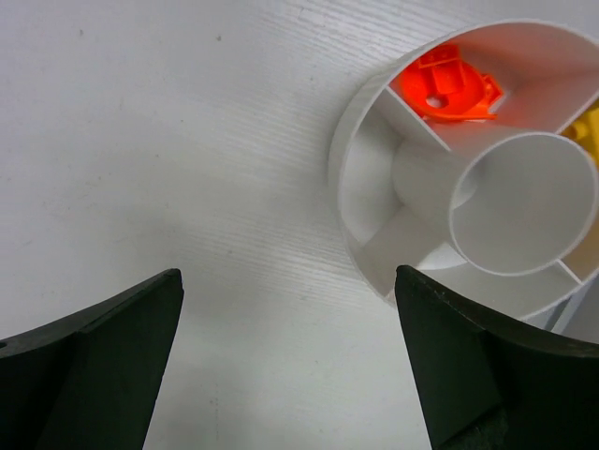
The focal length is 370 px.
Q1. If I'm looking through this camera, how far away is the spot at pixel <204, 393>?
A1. approximately 32.8 cm

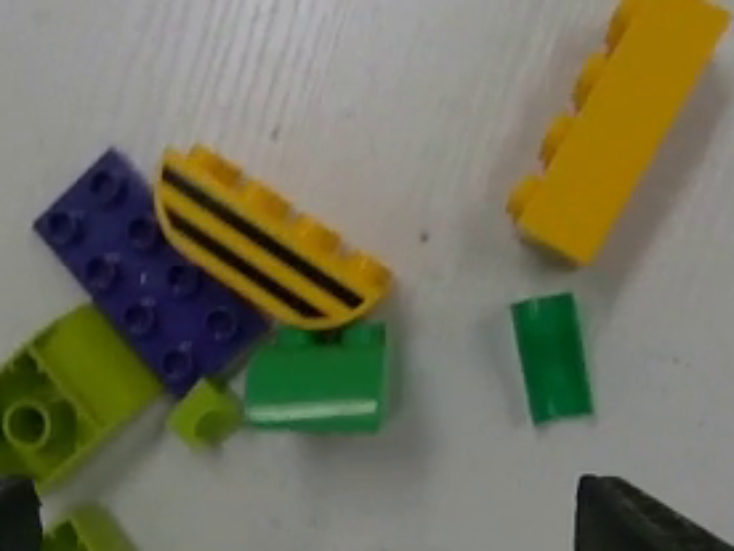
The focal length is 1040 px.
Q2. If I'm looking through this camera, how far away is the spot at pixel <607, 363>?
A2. approximately 27.0 cm

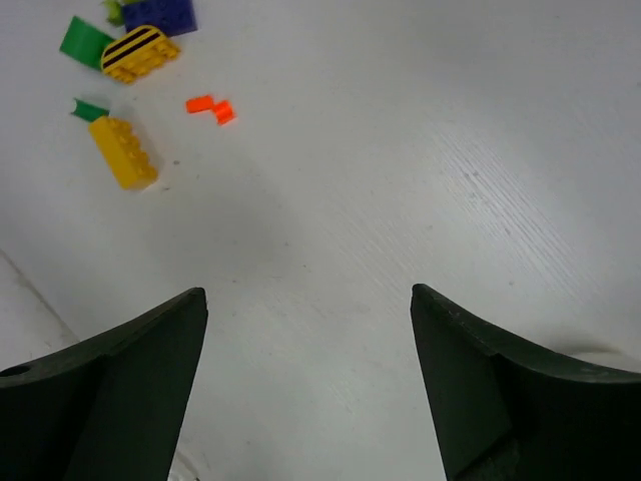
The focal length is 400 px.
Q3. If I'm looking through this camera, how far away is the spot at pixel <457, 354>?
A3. approximately 9.7 cm

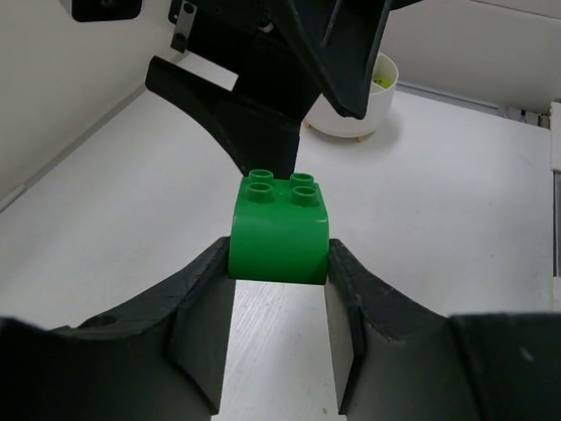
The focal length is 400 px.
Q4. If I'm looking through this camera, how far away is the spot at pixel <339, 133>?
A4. approximately 61.2 cm

